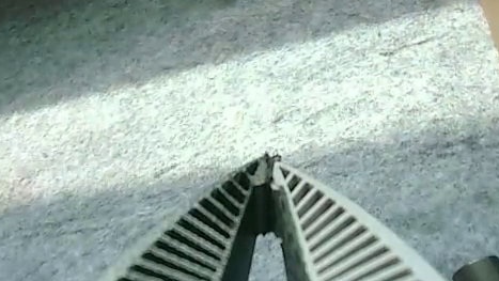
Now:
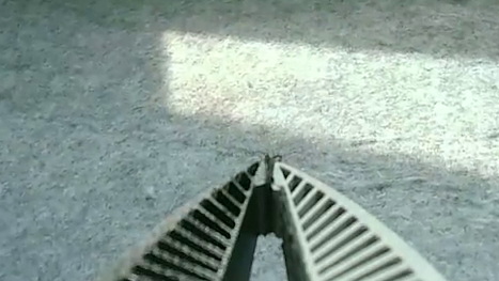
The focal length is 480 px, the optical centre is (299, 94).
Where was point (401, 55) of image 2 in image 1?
[186, 72]
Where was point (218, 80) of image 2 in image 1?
[11, 162]
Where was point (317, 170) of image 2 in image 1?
[125, 214]
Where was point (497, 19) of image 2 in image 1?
[264, 10]
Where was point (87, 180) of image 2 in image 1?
out of view
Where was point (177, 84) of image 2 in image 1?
out of view
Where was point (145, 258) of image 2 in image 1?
on the gripper
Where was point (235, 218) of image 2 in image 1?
on the gripper
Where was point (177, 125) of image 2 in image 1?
out of view
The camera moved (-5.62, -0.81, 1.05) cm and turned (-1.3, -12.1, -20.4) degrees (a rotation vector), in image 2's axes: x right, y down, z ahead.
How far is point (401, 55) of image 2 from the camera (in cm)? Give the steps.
In image 1: (186, 72)
Lens distortion: small
With the camera's turn undone = (186, 72) rotated by (1.3, 12.1, 20.4) degrees = (303, 42)
Shift in x = 303 - 401 = -98 px
Pixels from centre = 303 - 299 = 4 px
Depth = (focal length × move right - pixels from centre × move ahead) / shift = (480 × (-5.62) - 4 × 1.05) / (-98) = (-2697.6 - 4.2) / (-98) = -2701.8 / (-98) = 27.6 cm
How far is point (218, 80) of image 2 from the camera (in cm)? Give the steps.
In image 1: (11, 162)
Lens distortion: small
With the camera's turn undone = (11, 162) rotated by (1.3, 12.1, 20.4) degrees = (130, 67)
Shift in x = 130 - 218 = -88 px
Pixels from centre = 130 - 299 = -169 px
Depth = (focal length × move right - pixels from centre × move ahead) / shift = (480 × (-5.62) - (-169) × 1.05) / (-88) = (-2697.6 - (-177.45)) / (-88) = -2520.15 / (-88) = 28.6 cm
